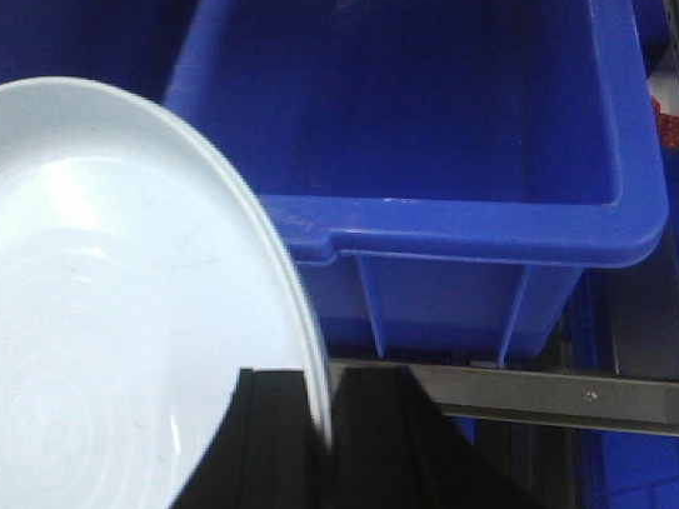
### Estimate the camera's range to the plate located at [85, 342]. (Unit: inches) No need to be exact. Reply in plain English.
The estimated depth of the plate located at [85, 342] from the camera is 6 inches.

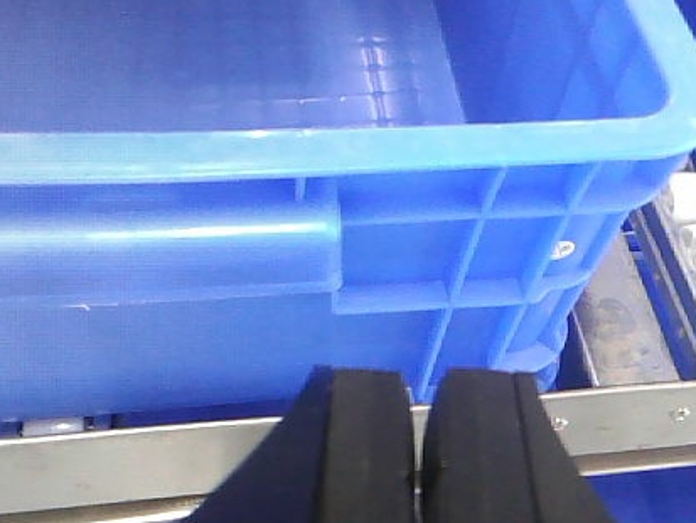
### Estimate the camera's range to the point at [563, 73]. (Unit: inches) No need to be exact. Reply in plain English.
The estimated depth of the point at [563, 73] from the camera is 12 inches.

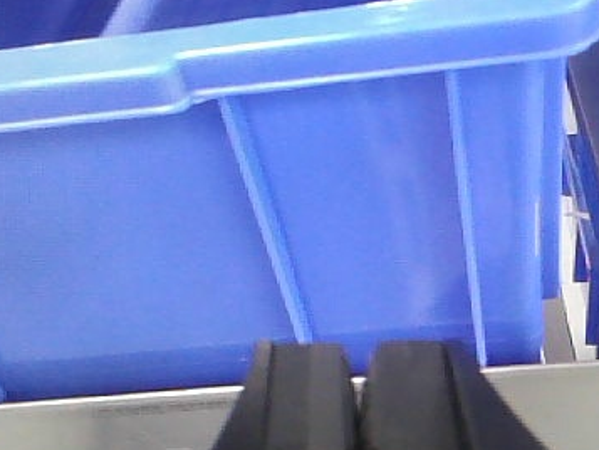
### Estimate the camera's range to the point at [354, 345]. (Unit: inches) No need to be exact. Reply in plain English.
The estimated depth of the point at [354, 345] from the camera is 13 inches.

